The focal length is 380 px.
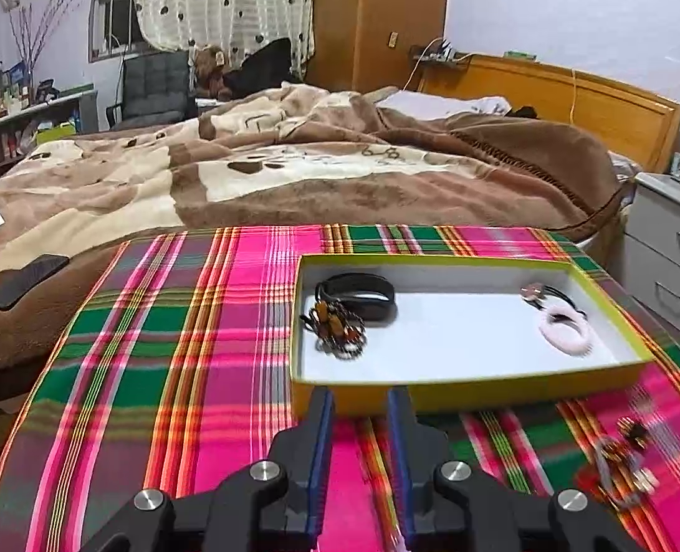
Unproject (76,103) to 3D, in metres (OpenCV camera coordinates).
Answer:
(-1.573, -1.042, 1.703)

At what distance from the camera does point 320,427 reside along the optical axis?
0.09 metres

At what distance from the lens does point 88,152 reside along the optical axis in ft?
3.49

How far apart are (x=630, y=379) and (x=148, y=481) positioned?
0.35 m

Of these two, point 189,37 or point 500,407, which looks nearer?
point 500,407

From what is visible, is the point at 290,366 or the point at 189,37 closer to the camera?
the point at 290,366

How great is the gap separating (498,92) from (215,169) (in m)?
1.39

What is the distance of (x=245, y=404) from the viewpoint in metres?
0.23

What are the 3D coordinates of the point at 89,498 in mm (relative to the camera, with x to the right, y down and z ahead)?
(-148, 125, 158)

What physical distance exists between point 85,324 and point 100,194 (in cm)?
54.0

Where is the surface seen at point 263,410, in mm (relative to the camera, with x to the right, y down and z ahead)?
(-50, 85, 231)

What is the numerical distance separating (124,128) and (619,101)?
90.56 inches

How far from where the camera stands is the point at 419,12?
1.78 m

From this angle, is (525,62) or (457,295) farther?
(525,62)

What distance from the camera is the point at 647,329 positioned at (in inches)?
12.32

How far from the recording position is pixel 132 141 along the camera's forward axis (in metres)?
1.14

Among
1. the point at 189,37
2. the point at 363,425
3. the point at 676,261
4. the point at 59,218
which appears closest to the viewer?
the point at 363,425

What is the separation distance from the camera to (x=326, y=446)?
86 millimetres

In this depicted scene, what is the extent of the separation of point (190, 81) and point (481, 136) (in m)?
1.97

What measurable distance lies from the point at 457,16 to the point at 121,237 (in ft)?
6.94

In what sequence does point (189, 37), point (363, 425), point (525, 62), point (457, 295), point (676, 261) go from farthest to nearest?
point (189, 37) > point (525, 62) > point (676, 261) > point (457, 295) > point (363, 425)

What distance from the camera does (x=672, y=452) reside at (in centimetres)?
18.3

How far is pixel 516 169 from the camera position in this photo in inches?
35.87
